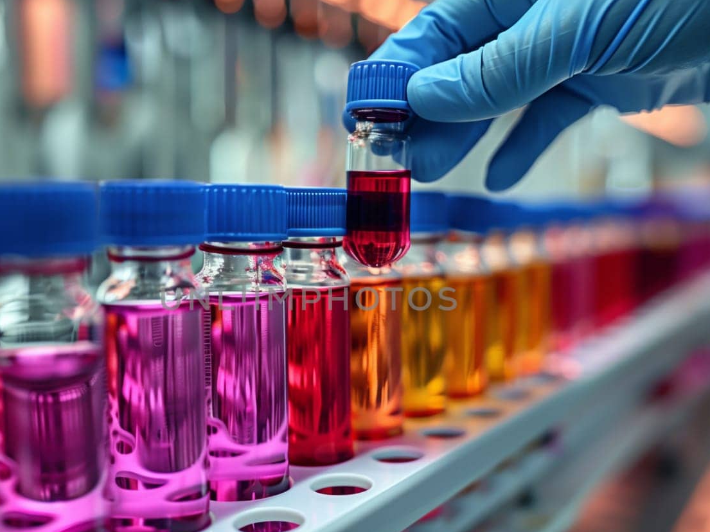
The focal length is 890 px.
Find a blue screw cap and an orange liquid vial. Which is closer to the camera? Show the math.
Blue screw cap: at (33, 218), depth: about 14.5 cm
Orange liquid vial: at (374, 352), depth: about 21.8 cm
Depths: 14.5 < 21.8
Closer: blue screw cap
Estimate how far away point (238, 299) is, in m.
0.182
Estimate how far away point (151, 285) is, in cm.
16.8
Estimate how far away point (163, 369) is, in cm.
16.6
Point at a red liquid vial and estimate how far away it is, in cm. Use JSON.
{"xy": [318, 329], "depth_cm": 20.2}
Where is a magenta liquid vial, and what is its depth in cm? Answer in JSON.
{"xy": [39, 388], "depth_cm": 15.1}
